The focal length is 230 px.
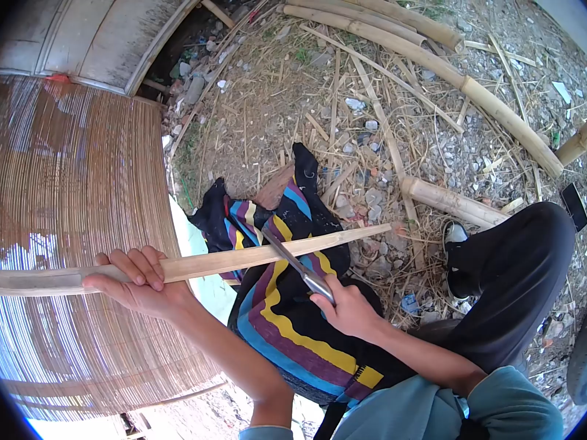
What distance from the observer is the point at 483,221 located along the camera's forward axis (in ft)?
1.597

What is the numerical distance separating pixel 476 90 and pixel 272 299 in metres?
0.898

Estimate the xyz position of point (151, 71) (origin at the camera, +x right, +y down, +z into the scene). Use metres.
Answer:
(-1.529, -1.539, 1.634)

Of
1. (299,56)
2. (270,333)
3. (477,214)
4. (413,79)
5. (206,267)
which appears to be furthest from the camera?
(299,56)

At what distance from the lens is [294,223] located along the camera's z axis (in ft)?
2.770

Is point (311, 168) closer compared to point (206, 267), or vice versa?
point (206, 267)

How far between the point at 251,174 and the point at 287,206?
0.333 meters

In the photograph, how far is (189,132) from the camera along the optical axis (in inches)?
53.77

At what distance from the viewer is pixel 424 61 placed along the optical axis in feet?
1.890

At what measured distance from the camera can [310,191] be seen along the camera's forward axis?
82.6cm

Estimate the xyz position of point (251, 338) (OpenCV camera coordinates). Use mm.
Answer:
(-83, 231, 392)

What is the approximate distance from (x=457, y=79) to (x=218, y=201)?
1192mm

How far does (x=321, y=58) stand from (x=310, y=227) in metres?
0.786

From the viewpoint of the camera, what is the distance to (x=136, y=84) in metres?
1.219

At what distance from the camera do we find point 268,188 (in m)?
0.953

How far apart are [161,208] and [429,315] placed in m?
1.529

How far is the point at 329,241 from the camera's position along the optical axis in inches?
17.84

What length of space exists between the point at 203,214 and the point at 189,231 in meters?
0.304

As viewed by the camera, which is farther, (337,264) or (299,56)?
(299,56)

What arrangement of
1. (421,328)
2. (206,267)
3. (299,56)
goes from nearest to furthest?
(206,267) → (421,328) → (299,56)

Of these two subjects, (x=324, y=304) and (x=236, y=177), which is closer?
(x=324, y=304)

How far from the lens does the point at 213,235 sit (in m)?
1.087

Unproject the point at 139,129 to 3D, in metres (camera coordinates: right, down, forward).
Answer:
(-1.113, -0.626, 1.234)
